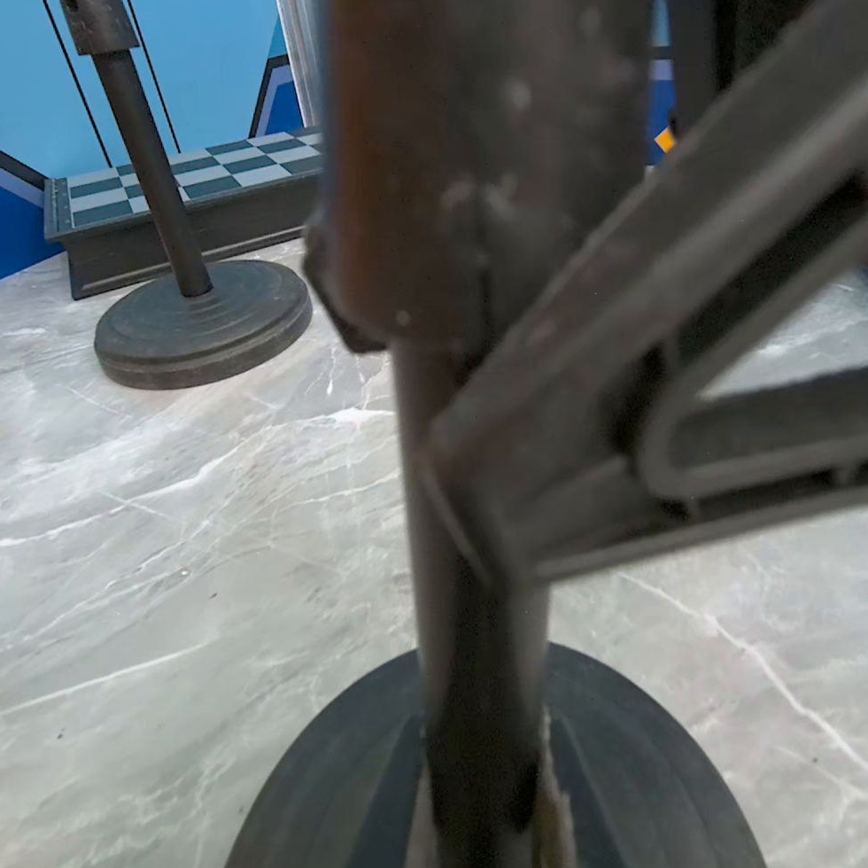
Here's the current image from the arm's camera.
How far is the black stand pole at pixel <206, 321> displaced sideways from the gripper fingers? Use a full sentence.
Relative to the jaws, the side-to-side position of the black stand pole at pixel <206, 321> is 14.3 cm left.
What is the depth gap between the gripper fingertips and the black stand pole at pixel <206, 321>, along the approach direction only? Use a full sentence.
Along the tool axis, the black stand pole at pixel <206, 321> sits beyond the tool tip by 22.7 cm.
